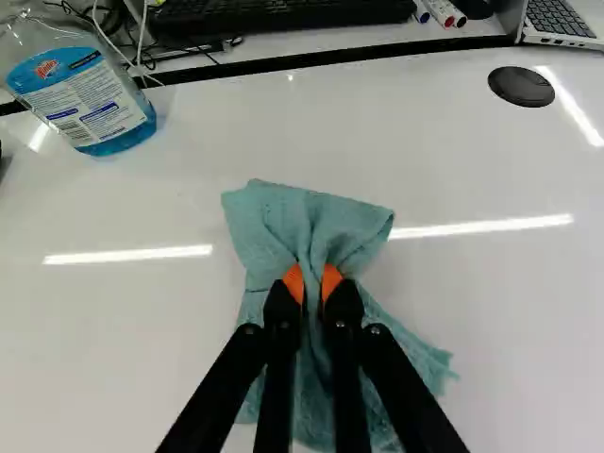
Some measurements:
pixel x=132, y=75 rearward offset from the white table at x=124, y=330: 163 mm
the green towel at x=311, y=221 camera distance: 164 mm
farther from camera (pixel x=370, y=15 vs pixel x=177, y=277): Pixel x=370, y=15
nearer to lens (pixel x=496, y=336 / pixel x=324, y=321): Pixel x=324, y=321
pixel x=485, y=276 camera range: 205 mm
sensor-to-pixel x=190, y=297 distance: 209 mm
